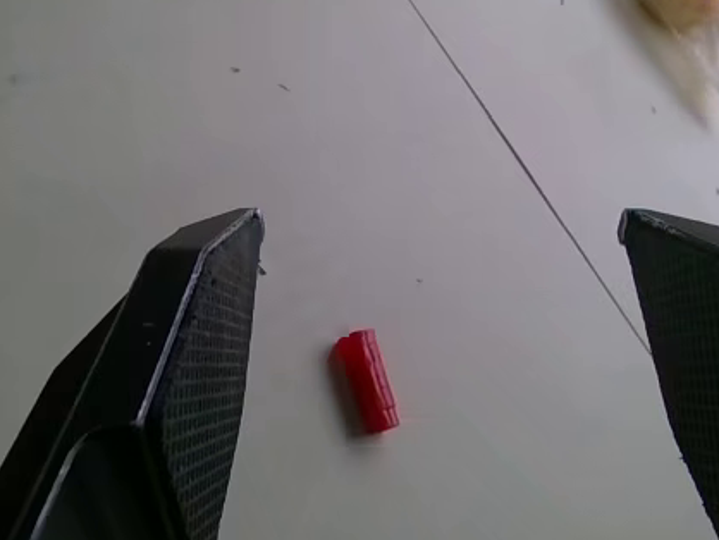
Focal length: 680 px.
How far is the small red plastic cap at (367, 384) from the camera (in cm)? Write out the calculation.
Actual span ~ 3.0 cm
Endpoints: (352, 334), (382, 431)
Apparent span = sqrt((382 - 352)**2 + (431 - 334)**2) = 102 px
Distance from the camera = focal length * actual span / apparent span = 680 * 3.0 / 102 = 20.0 cm
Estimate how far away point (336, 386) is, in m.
0.211
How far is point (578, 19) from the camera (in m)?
0.430
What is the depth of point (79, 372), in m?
0.064
